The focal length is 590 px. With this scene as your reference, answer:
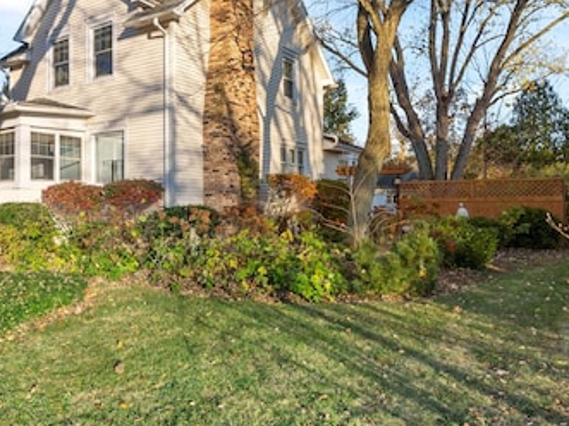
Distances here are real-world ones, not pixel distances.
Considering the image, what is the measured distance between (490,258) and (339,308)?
560cm

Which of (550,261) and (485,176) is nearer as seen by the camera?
(550,261)

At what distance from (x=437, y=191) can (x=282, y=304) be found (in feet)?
47.2

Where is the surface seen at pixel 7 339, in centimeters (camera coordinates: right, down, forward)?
(-296, 136, 596)

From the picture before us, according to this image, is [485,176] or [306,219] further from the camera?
[485,176]

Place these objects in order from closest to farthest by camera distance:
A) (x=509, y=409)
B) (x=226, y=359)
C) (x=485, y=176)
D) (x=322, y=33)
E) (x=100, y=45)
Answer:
(x=509, y=409) → (x=226, y=359) → (x=100, y=45) → (x=322, y=33) → (x=485, y=176)

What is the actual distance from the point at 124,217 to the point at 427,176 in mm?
12723

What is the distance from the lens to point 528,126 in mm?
35611

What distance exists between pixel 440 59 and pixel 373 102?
447 inches

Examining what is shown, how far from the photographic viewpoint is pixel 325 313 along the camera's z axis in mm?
7386

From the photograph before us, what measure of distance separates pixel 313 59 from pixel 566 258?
401 inches

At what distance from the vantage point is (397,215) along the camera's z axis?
14.5 m

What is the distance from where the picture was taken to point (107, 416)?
3949mm

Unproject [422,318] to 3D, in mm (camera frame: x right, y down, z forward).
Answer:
(1627, 1282, 7468)

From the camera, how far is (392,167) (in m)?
39.1

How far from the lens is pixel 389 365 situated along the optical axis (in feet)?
17.7

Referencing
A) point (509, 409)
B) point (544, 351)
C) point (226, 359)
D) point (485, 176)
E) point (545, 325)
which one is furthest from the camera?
point (485, 176)

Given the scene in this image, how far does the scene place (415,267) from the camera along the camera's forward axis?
353 inches

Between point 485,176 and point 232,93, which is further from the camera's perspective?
point 485,176

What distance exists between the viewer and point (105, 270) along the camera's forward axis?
8.85m

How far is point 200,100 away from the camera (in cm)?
1523

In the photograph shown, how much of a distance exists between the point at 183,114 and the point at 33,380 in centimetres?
1079

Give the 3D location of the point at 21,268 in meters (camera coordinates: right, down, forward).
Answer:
(-4.38, 0.93, 9.30)
